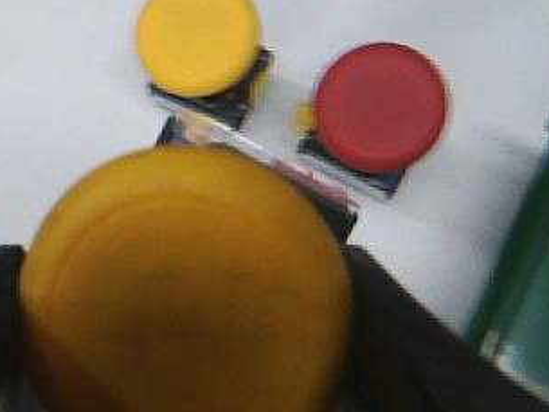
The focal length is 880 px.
[request] In the wrist camera's frame, what's the left/right, up/down and forward/back translation from the yellow button at 197,31 to the red button at 380,96? I need it in inches. Use signs: + is right and up and forward.
[reply] (+2.1, -0.8, -0.5)
[request] Check this for me: is the red button at 380,96 wider than 3in?
[reply] no
